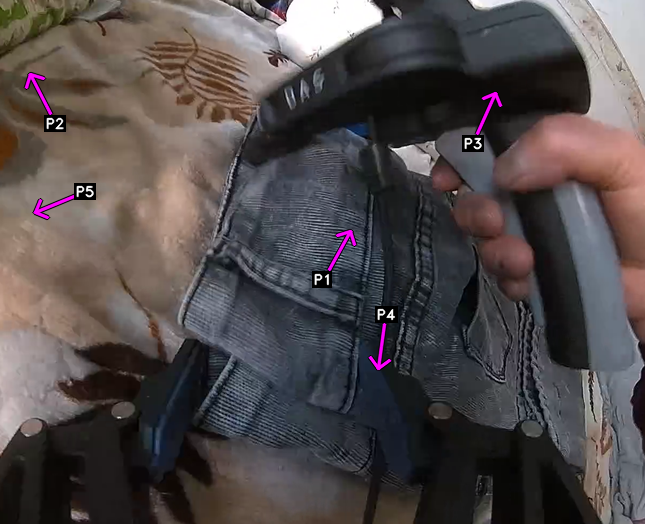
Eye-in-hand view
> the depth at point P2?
Around 12.1 cm.
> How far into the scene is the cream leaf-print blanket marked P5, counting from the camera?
Around 9.2 cm.
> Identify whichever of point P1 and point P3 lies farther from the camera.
Point P1.
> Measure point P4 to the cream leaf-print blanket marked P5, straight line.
Around 14.1 cm.
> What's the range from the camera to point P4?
Around 10.1 cm.
